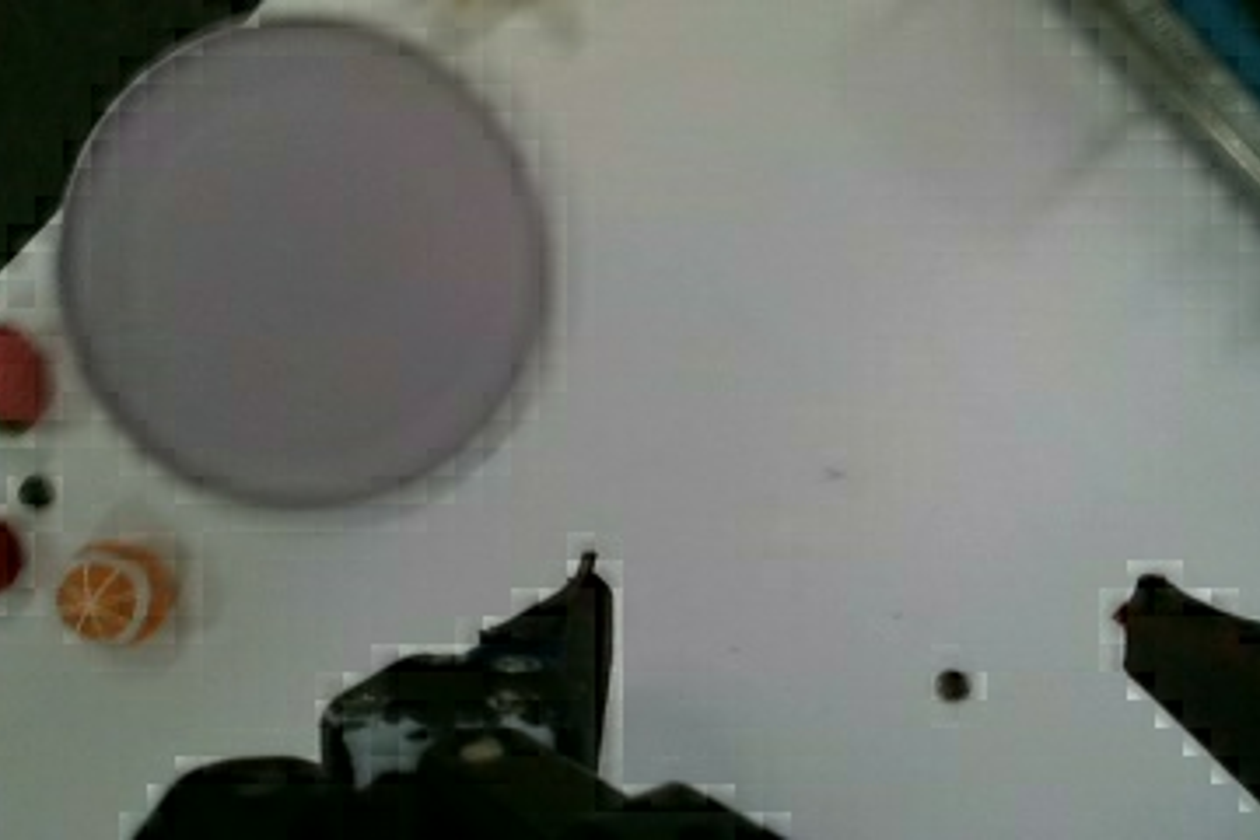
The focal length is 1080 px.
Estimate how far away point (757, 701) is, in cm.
55.6
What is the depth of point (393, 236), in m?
0.528
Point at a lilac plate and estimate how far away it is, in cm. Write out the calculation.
Position in the image: (306, 285)
Opposite edges: (61, 266), (544, 266)
Size in pixels = 544 − 61 = 483 px
Actual size ≈ 23.2 cm
Depth = focal length × actual size ÷ size in pixels = 1080 × 23.2 ÷ 483 = 51.9 cm
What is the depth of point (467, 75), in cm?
53.7
